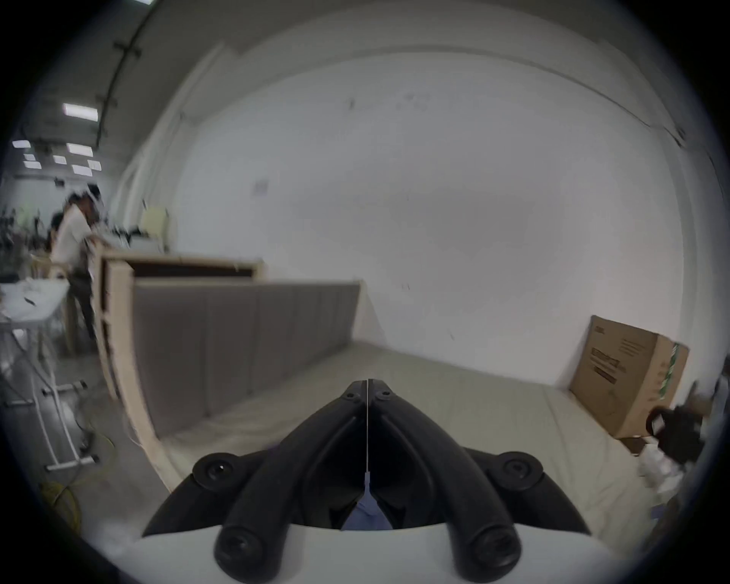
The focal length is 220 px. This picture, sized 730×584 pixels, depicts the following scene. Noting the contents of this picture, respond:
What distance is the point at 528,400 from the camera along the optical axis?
0.79 meters

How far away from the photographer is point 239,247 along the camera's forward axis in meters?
1.72

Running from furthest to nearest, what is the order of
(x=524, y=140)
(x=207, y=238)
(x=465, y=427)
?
1. (x=207, y=238)
2. (x=524, y=140)
3. (x=465, y=427)

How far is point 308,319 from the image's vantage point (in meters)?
0.81

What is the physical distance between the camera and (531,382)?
39.74 inches

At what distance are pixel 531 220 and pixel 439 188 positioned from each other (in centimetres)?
59.8

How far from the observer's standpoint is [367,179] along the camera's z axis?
131.3cm

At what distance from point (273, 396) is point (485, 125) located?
1.88m

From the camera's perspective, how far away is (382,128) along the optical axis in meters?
1.26

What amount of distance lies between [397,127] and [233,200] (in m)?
1.64

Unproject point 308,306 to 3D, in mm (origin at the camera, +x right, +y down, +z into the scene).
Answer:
(-213, 49, 787)

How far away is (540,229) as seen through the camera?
0.97 meters

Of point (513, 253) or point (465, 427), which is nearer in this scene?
point (465, 427)

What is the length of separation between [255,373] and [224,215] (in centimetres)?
194.8

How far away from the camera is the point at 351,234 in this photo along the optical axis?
1.36 m

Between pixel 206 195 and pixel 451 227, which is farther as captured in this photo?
pixel 206 195

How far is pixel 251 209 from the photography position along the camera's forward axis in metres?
1.67

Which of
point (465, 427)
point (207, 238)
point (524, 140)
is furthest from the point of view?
point (207, 238)

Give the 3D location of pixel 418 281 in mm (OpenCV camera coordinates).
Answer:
(309, -65, 1234)

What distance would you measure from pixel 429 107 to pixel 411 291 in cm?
135.5

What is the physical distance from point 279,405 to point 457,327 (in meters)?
1.00

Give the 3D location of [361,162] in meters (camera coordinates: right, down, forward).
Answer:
(-0.025, -0.903, 1.322)
